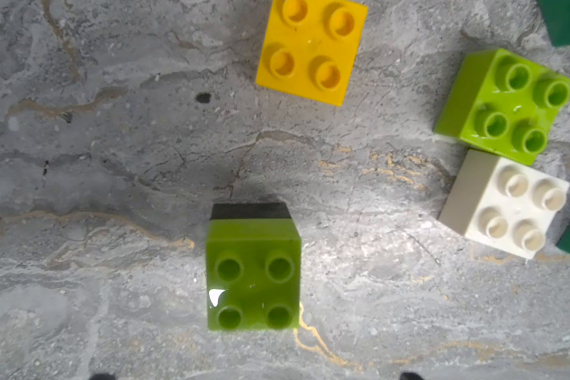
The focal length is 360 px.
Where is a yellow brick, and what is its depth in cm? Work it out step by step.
Pixel: (316, 23)
Opposite edges: (266, 31), (356, 55)
Size in pixels = sqrt((356 - 266)**2 + (55 - 31)**2) = 93 px
Actual size ~ 3.1 cm
Depth = focal length * actual size / size in pixels = 360 * 3.1 / 93 = 12.0 cm
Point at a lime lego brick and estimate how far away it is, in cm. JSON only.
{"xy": [509, 96], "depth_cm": 12.8}
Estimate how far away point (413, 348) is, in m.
0.175
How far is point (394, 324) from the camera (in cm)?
17.1
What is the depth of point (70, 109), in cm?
13.9
